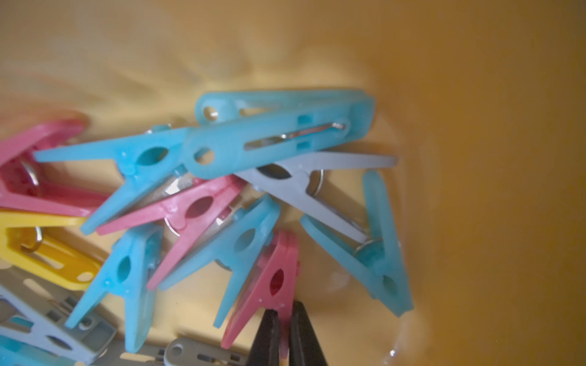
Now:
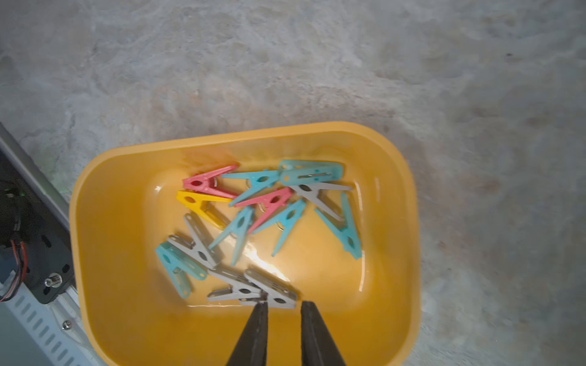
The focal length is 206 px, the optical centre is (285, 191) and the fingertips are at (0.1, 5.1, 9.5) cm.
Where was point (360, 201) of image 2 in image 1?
[412, 189]
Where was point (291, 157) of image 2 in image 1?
[225, 84]
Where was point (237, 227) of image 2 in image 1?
[120, 280]
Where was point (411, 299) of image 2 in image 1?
out of view
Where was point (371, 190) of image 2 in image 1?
[442, 161]
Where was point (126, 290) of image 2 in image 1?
out of view
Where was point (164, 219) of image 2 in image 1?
out of view
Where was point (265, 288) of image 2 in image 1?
out of view
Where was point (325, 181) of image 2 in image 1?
[328, 149]
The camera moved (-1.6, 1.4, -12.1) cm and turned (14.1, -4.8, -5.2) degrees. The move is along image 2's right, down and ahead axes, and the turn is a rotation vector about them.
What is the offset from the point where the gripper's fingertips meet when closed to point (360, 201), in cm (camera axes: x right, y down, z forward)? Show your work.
Same point in image 1: (412, 189)
Lens distortion: small
Corrected for the turn = (412, 189) rotated by (-14.1, 4.8, 5.2) degrees = (440, 256)
Parallax in x = 440 − 360 = 80 px
Pixels from centre = 440 − 285 = 155 px
Depth = (focal length × move right − pixels from centre × move ahead) ÷ parallax = (206 × (-1.6) − 155 × (-12.1)) ÷ 80 = (-329.6 − (-1875.5)) ÷ 80 = 1545.9 ÷ 80 = 19.3 cm
Right of the camera = (x − centre x) × depth ÷ focal length = (360 − 285) × 19.3 ÷ 206 = 7.0 cm
Down from the camera = (y − centre y) × depth ÷ focal length = (201 − 191) × 19.3 ÷ 206 = 0.9 cm
Offset = (right, down, depth) − fingertips = (7.0, 0.9, 19.3) − (0.1, 5.1, 9.5) = (6.9, -4.2, 9.8) cm
Is that point where the fingertips would close? no
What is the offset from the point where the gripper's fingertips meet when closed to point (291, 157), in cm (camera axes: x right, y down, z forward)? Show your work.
Same point in image 1: (225, 84)
Lens distortion: small
Corrected for the turn = (225, 84) rotated by (-14.1, 4.8, 5.2) degrees = (254, 140)
Parallax in x = 254 − 291 = -37 px
Pixels from centre = 254 − 285 = -31 px
Depth = (focal length × move right − pixels from centre × move ahead) ÷ parallax = (206 × (-1.6) − (-31) × (-12.1)) ÷ (-37) = (-329.6 − 375.1) ÷ (-37) = -704.7 ÷ (-37) = 19.0 cm
Right of the camera ≈ 0.5 cm
Down from the camera ≈ -3.0 cm
Offset = (right, down, depth) − fingertips = (0.5, -3.0, 19.0) − (0.1, 5.1, 9.5) = (0.4, -8.1, 9.5) cm
Is that point where the fingertips would close? no
